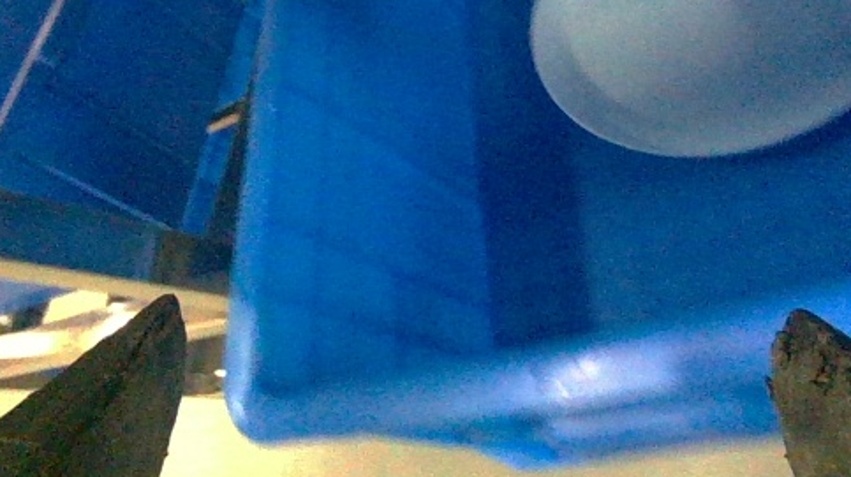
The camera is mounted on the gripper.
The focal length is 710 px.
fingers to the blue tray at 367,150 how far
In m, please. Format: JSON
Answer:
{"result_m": 0.234}
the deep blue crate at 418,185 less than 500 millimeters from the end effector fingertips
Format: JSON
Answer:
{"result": true}
